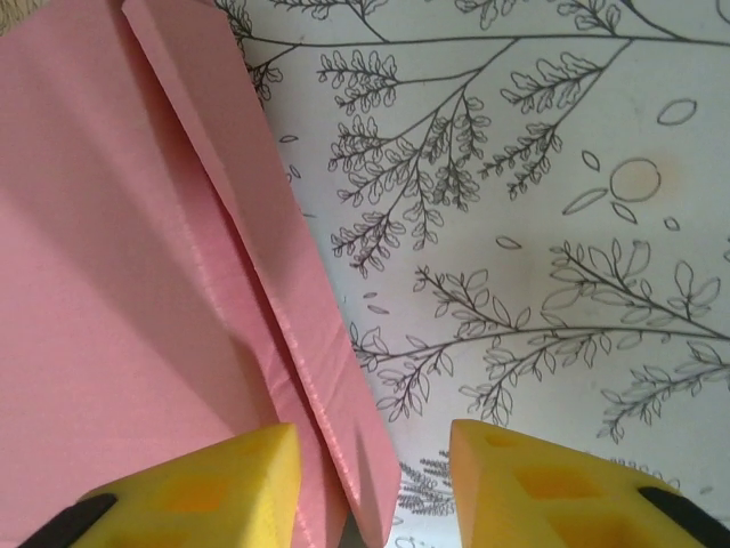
distance from camera to the spot at pixel (x=475, y=332) (m):
0.112
the spot at pixel (x=519, y=324) → the spot at pixel (x=654, y=180) length (m):
0.042
distance camera to the spot at pixel (x=602, y=203) (m):
0.093
the spot at pixel (x=260, y=153) camera distance (m):
0.098
distance between the spot at pixel (x=475, y=332) and the spot at pixel (x=573, y=265) (m):
0.028
range to the spot at pixel (x=463, y=257) (m):
0.106
